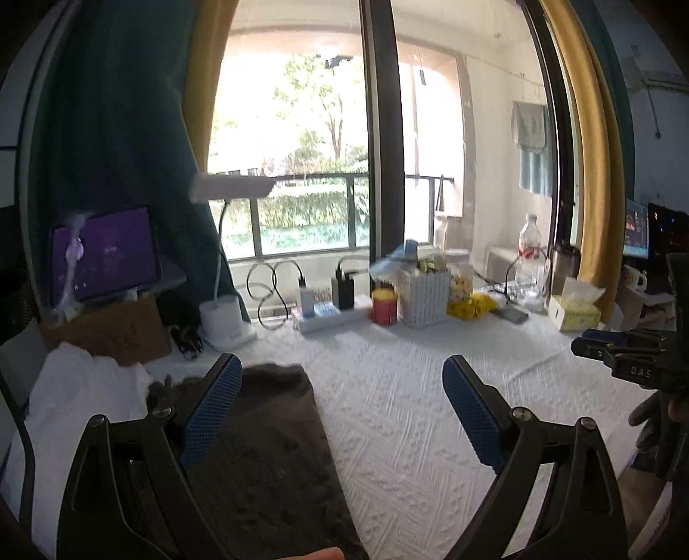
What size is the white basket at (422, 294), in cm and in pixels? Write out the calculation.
Actual size ≈ 10.9 cm
Opposite edges: (398, 299), (448, 299)
Apparent size = 448 - 398 = 50 px
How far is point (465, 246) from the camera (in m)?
2.237
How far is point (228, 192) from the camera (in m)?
0.357
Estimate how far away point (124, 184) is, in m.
0.361
